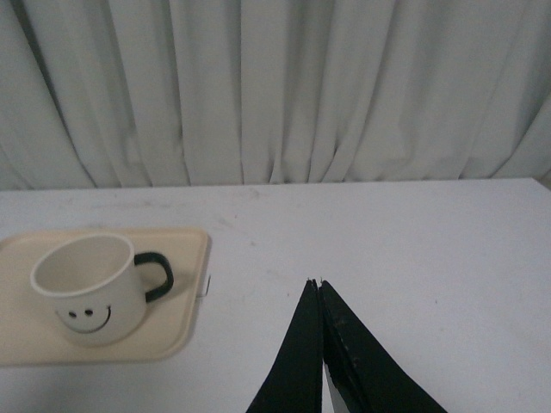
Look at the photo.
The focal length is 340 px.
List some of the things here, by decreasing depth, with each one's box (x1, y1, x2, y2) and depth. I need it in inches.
1. white curtain: [0, 0, 551, 189]; 19.9 in
2. white smiley face mug: [30, 233, 174, 346]; 14.9 in
3. beige tray: [0, 228, 208, 366]; 14.8 in

